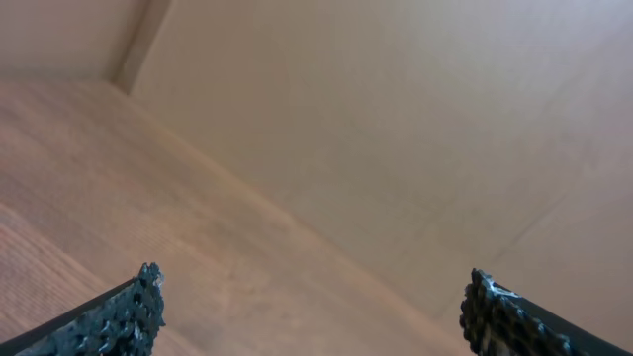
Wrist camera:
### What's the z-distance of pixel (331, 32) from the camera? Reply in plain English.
0.588m or so.

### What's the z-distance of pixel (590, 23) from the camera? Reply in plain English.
0.509m or so.

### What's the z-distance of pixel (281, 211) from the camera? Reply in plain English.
0.672m or so.

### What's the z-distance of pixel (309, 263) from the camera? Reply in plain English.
0.577m or so.

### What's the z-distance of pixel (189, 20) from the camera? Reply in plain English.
0.634m or so.

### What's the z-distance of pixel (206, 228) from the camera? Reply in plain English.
0.488m or so.

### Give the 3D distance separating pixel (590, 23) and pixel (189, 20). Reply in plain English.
roughly 0.706m

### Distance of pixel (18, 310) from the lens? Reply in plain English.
Somewhere near 0.266m.

